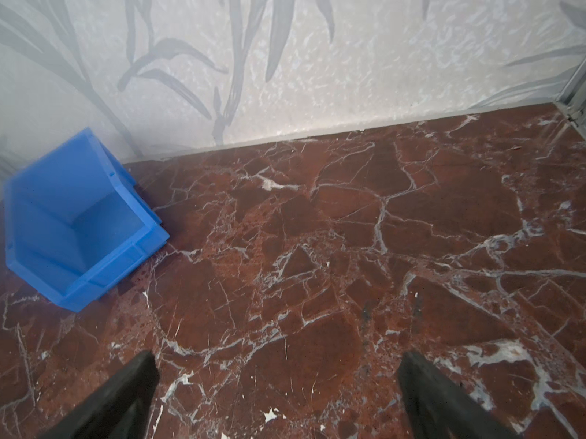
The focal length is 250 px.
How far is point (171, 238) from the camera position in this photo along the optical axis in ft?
1.278

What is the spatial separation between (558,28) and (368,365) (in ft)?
1.595

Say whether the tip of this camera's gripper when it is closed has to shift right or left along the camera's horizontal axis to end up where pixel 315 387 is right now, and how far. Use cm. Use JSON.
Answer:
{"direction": "right", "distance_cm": 3.0}

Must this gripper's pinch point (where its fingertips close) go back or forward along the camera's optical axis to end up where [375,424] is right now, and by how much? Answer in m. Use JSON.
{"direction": "forward", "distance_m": 0.138}

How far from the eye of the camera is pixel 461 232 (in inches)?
12.42

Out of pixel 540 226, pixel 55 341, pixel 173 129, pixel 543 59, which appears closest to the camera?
pixel 540 226

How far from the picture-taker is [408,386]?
0.299 ft

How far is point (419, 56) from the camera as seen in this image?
0.394 m

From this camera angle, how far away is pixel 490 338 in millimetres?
254

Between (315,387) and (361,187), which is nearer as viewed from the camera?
(315,387)

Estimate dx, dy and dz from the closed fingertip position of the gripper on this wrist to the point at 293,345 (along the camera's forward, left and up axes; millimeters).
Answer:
(183, -7, -81)

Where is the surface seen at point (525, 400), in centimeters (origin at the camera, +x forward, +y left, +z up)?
(22.7, -19.9, -14.6)

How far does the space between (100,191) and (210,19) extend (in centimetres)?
35.9

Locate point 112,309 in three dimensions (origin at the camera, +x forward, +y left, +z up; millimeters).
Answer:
(339, 262, -122)

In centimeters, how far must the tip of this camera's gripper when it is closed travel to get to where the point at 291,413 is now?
19.9

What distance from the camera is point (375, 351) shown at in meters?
0.262

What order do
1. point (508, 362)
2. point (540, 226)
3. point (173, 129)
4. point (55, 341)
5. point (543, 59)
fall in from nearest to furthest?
1. point (508, 362)
2. point (540, 226)
3. point (55, 341)
4. point (543, 59)
5. point (173, 129)

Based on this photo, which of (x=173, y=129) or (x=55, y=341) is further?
(x=173, y=129)

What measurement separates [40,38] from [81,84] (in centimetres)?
7.3

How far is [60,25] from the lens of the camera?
0.362 metres

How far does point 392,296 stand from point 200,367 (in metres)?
0.233

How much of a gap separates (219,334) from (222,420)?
8.0 centimetres

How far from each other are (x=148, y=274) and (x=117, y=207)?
177 mm

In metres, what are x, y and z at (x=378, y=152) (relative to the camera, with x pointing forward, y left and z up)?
(0.410, -0.135, 0.102)

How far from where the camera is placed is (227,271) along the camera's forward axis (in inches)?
13.36

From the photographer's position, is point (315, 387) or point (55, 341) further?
point (55, 341)

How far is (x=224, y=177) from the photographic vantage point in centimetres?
44.3
